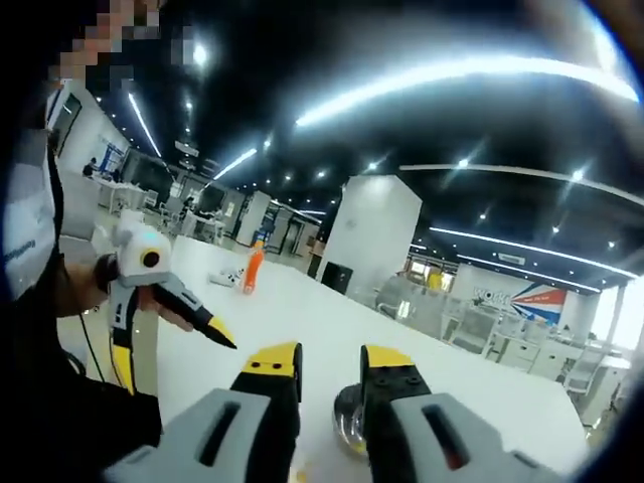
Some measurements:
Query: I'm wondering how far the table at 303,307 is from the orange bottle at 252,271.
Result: Around 28 centimeters
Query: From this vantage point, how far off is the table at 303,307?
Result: Around 92 centimeters
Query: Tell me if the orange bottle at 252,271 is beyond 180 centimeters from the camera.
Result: Nope
